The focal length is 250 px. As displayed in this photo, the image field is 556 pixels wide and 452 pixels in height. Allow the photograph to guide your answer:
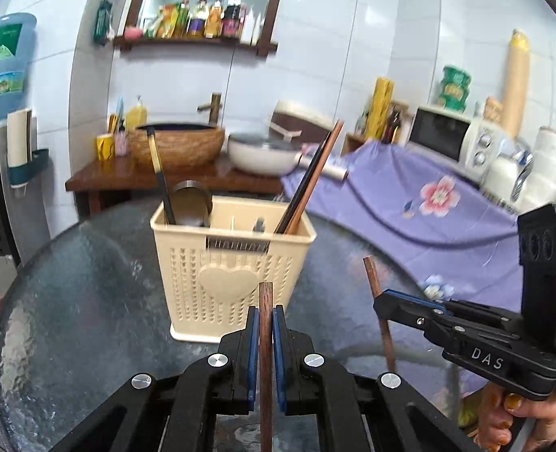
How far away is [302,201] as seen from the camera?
9.99 inches

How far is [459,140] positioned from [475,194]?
270 mm

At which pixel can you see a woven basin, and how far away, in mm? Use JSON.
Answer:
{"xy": [180, 142], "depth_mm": 729}

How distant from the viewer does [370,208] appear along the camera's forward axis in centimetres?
82.6

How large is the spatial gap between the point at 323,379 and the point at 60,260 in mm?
470

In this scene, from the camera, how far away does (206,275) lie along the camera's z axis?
0.693 ft

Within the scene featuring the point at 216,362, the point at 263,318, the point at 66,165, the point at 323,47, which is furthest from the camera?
the point at 323,47

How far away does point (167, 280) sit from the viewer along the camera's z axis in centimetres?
21.2

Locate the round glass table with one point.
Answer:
(77, 300)

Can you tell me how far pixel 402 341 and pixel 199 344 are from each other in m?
0.30

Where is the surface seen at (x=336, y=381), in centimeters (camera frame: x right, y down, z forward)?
(1.9, 4.7, 6.4)

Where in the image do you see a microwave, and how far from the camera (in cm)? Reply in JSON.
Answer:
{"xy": [449, 138], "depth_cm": 78.4}

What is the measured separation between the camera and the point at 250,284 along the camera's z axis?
22.4 centimetres

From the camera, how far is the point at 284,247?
0.687 feet

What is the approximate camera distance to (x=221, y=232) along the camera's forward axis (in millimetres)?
195

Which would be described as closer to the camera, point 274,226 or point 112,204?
point 274,226

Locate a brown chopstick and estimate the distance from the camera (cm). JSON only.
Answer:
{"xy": [266, 381], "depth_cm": 9.8}

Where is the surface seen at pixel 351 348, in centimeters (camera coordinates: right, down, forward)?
(10.2, 16.2, 29.5)

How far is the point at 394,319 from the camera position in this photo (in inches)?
5.76

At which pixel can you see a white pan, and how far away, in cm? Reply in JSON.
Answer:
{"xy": [263, 154], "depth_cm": 81.4}

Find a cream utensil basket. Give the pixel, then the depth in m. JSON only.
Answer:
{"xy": [233, 259], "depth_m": 0.209}

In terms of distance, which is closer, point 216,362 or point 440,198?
point 216,362

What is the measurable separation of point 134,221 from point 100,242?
0.10 meters
